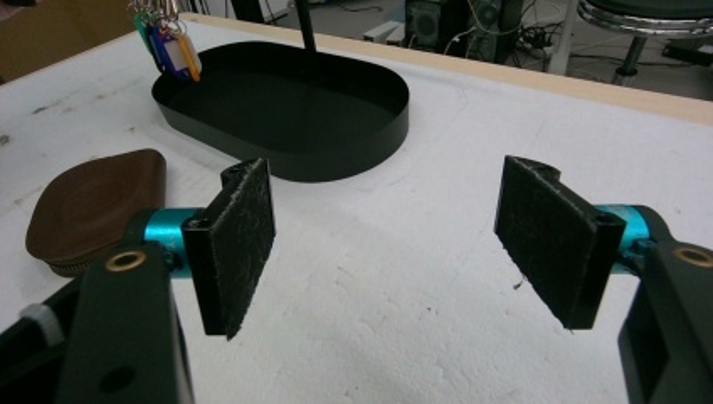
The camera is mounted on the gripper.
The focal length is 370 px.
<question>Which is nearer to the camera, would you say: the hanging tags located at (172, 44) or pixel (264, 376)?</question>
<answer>Pixel (264, 376)</answer>
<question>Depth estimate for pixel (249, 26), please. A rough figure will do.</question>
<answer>About 604mm</answer>
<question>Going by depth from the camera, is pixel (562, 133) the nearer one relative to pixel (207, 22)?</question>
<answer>Yes</answer>
